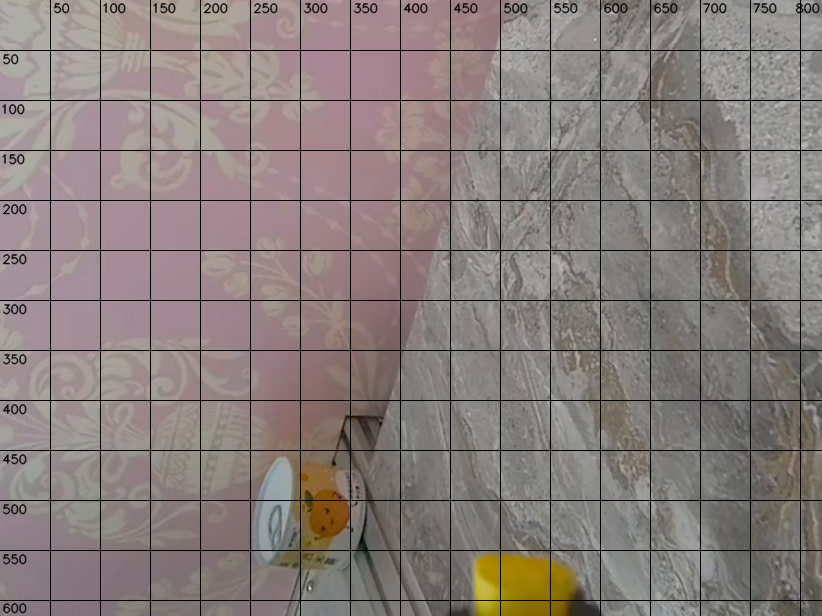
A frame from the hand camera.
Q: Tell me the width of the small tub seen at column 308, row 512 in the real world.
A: approx. 9 centimetres
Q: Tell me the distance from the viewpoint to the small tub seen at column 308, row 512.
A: approx. 58 centimetres
